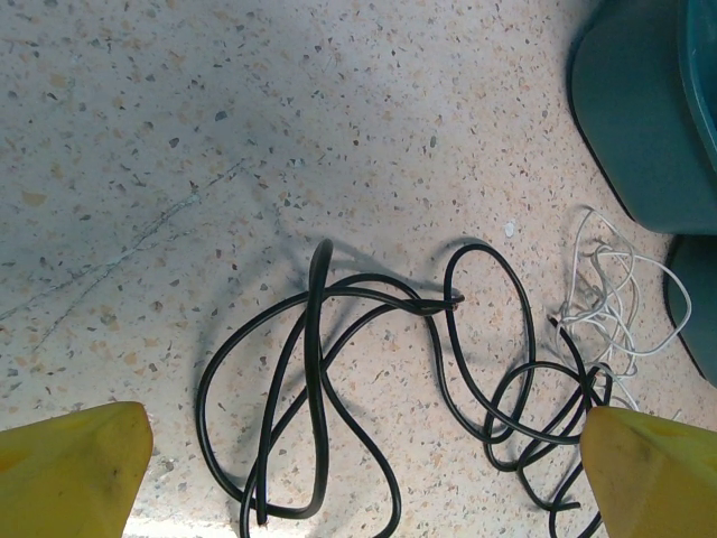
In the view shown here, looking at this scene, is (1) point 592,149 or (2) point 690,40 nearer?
(2) point 690,40

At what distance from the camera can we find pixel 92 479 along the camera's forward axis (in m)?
0.076

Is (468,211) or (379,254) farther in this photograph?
(468,211)

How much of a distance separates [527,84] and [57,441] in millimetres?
248

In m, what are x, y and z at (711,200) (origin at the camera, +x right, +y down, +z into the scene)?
(0.183, -0.035, 0.223)

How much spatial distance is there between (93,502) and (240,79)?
133mm

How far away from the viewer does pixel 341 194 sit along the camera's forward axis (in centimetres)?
17.4

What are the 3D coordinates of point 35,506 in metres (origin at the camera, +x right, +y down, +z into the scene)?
(-0.047, 0.035, 0.063)

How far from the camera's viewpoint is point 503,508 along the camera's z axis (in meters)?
0.224

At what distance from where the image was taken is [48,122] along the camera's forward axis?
0.124 meters

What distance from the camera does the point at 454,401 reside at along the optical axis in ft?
0.675

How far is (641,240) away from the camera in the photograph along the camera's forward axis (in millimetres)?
293

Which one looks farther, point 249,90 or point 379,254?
point 379,254

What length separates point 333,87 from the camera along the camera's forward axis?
6.76 inches

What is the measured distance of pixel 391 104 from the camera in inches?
7.33

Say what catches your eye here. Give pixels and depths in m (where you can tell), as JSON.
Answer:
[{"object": "black cable", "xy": [325, 370]}, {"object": "thin white wire", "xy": [611, 291]}, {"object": "table", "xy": [168, 135], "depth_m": 0.141}]

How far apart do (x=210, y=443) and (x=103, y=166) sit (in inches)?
3.78

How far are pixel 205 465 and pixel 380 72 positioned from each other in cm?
16.6
